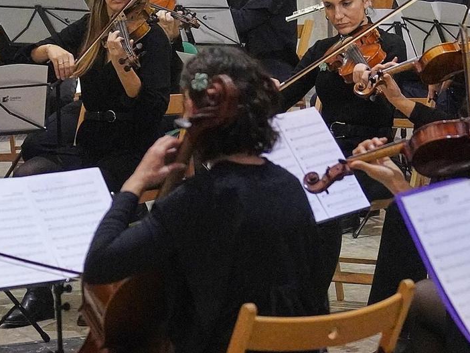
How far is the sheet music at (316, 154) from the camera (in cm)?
872.7
